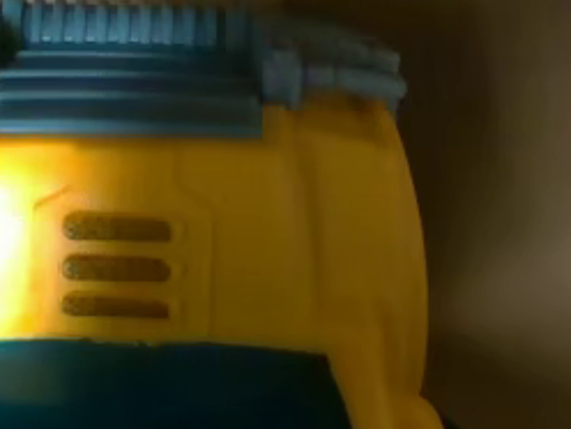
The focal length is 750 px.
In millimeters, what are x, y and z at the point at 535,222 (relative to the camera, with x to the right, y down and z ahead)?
(30, 1, 103)

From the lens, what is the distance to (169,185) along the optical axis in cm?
6.4

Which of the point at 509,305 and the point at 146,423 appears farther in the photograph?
the point at 509,305

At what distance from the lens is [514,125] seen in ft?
0.328

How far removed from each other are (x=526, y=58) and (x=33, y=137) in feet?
0.197

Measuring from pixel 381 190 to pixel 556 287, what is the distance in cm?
4.0

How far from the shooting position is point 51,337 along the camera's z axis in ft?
0.201

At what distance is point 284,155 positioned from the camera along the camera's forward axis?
0.225 ft

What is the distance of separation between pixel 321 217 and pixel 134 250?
17mm

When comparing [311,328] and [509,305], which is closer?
[311,328]

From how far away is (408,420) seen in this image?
73 millimetres

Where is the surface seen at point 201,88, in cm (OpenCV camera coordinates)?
(-0.8, -1.1, 6.8)

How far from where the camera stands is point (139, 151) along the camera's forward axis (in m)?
0.064

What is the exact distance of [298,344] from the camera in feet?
0.221

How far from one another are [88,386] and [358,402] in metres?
0.022

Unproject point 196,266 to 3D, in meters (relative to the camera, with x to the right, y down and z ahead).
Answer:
(-0.008, 0.004, 0.064)

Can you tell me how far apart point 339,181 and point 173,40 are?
2.0cm

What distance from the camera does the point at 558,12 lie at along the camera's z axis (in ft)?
0.292

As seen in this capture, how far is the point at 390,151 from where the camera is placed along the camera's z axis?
77 mm

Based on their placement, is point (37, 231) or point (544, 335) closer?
point (37, 231)
